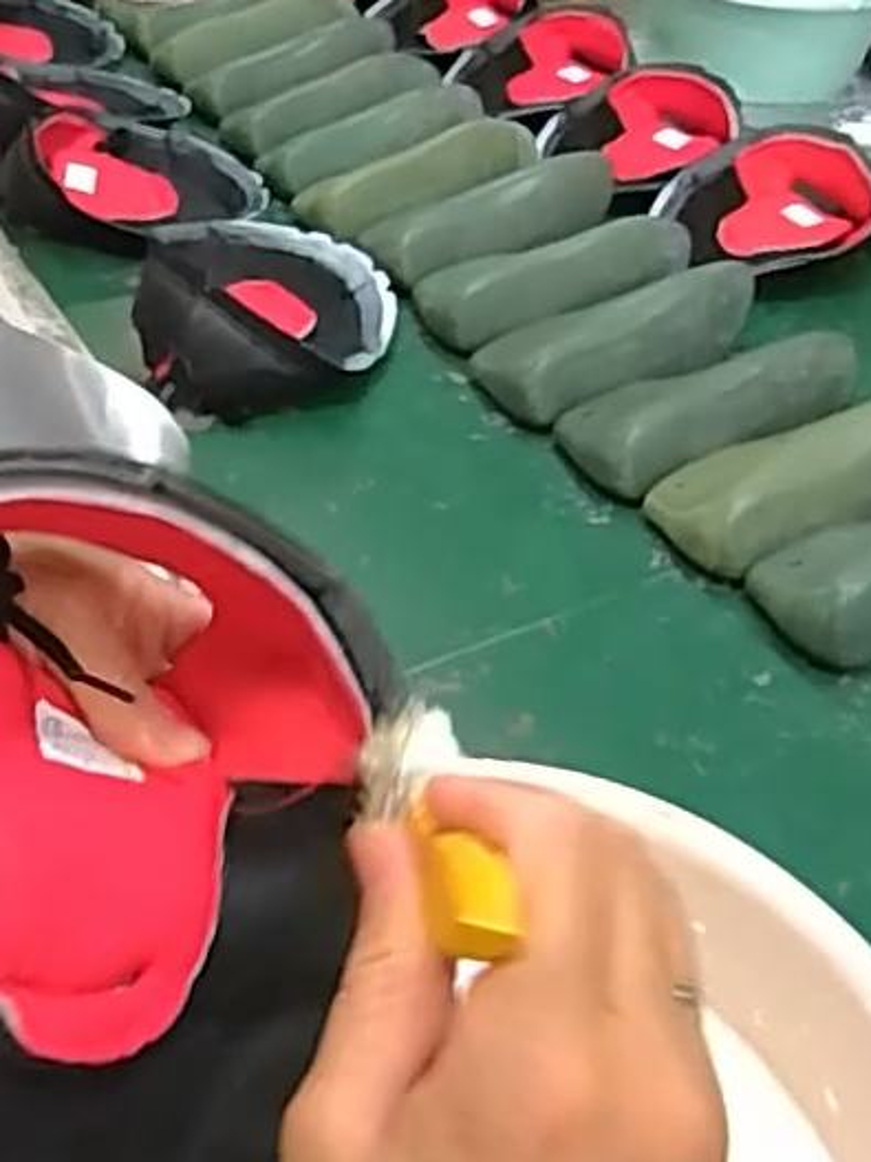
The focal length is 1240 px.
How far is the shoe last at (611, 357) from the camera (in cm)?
99.4
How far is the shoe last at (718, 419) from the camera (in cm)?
93.0
